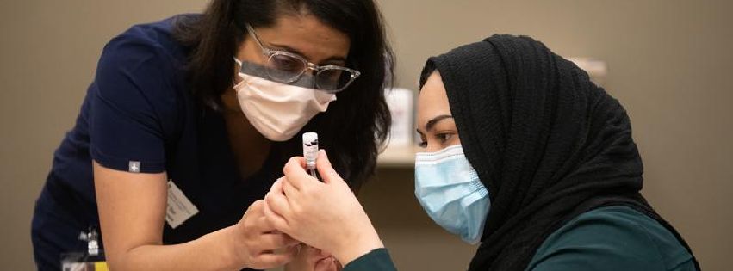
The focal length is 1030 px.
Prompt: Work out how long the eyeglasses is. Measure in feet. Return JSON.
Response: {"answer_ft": 0.5}

